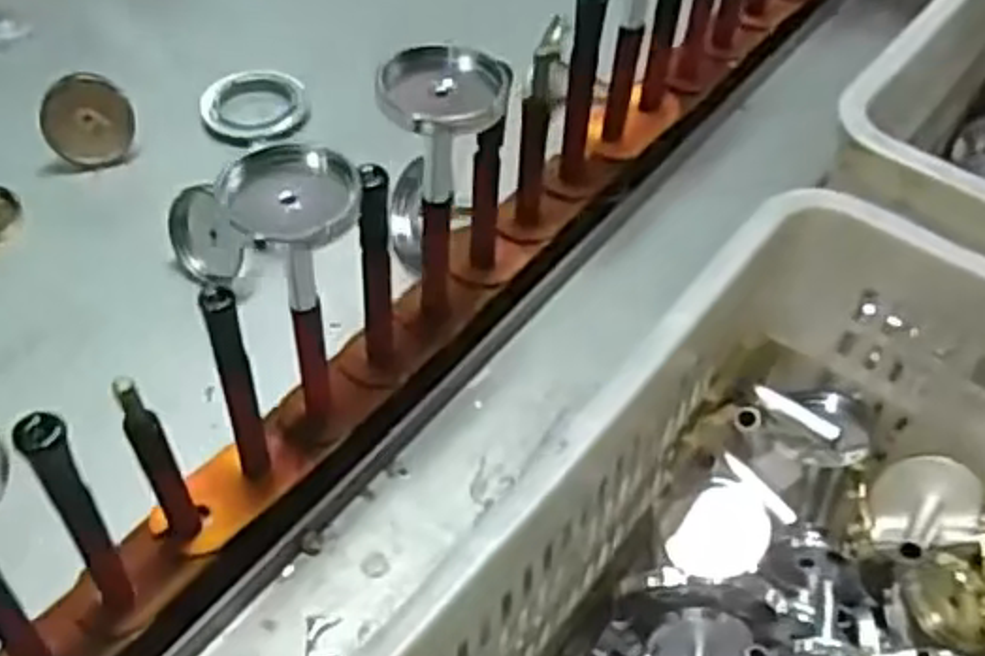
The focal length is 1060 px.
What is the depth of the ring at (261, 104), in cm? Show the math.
Endpoints: (199, 108), (310, 108)
True size ≈ 9.1 cm
Size in pixels = 310 - 199 = 111 px
Depth = focal length · true size / size in pixels = 1060 · 9.1 / 111 = 86.9 cm
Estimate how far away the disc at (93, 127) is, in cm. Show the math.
Endpoints: (86, 72), (86, 171)
True size ≈ 7.5 cm
Size in pixels = 171 - 72 = 99 px
Depth = focal length · true size / size in pixels = 1060 · 7.5 / 99 = 80.3 cm
